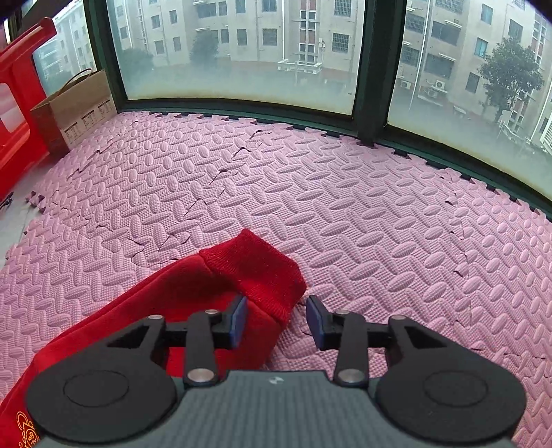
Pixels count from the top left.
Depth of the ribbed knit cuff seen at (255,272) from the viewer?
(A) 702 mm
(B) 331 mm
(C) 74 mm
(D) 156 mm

D

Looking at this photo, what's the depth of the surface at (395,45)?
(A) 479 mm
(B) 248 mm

B

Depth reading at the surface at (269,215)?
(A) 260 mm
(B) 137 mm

A

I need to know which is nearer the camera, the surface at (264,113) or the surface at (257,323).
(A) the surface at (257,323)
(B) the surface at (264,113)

A

